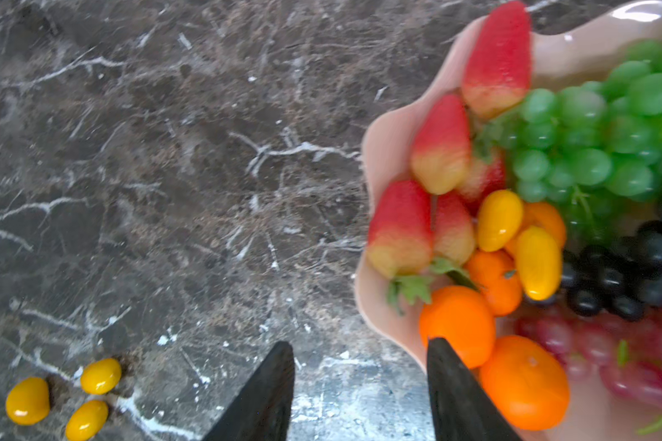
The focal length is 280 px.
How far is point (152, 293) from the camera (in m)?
0.28
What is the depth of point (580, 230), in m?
0.20
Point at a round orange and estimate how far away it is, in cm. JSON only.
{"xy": [458, 317], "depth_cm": 15.8}
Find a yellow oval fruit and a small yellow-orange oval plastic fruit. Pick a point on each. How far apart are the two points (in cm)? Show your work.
Yellow oval fruit: at (500, 210), depth ≈ 17.6 cm
Small yellow-orange oval plastic fruit: at (28, 396), depth ≈ 26.9 cm
Offset in the image plane ≈ 43.8 cm
Depth offset = 26.9 - 17.6 = 9.3 cm
Total distance = sqrt(offset in the image plane^2 + depth offset^2) = sqrt(43.8^2 + 9.3^2) = 44.8 cm
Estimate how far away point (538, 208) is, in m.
0.18
